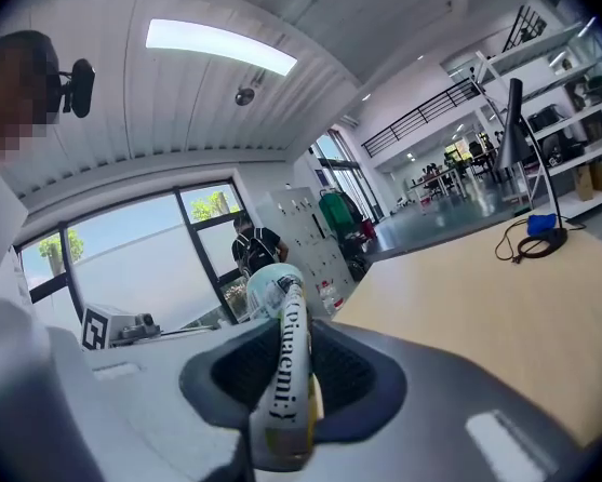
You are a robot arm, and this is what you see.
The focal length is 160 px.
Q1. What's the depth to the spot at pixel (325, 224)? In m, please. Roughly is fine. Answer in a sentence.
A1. Measured from the camera, the spot at pixel (325, 224) is 2.52 metres away.

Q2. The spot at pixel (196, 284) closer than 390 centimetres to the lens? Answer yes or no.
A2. Yes

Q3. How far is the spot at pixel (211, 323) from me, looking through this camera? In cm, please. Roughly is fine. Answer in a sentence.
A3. In this image, the depth of the spot at pixel (211, 323) is roughly 175 centimetres.

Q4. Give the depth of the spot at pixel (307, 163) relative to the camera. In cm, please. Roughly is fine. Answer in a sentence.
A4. Along the camera's viewing axis, the spot at pixel (307, 163) is 350 centimetres out.

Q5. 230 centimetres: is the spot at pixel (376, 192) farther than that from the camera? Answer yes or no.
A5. Yes

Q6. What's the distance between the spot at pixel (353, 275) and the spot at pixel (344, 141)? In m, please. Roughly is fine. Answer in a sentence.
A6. The straight-line distance between the spot at pixel (353, 275) and the spot at pixel (344, 141) is 5.28 metres.

